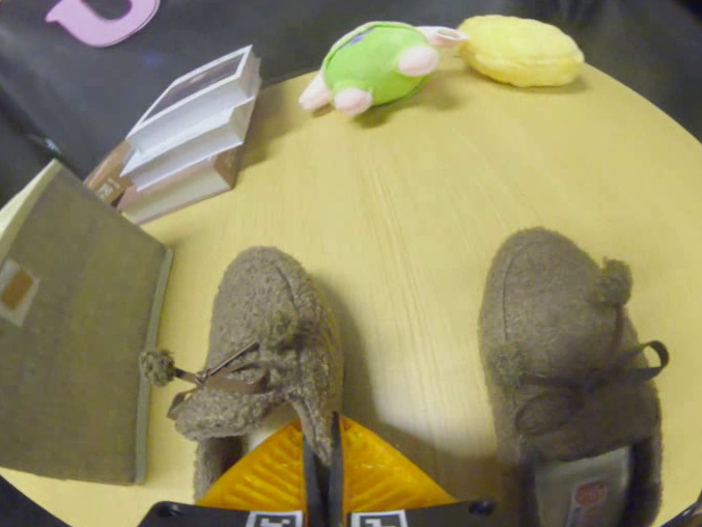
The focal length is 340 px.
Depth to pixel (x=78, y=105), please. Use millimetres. 609 mm.
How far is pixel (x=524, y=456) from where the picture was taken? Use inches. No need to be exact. Looks like 5 in.
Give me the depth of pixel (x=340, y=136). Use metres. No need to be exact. 0.36 m from the camera.
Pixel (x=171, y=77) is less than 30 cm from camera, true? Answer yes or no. No
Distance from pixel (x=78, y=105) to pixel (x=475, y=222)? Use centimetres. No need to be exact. I get 103 cm.
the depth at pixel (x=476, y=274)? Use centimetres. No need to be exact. The camera is 23 cm from pixel (x=476, y=274).
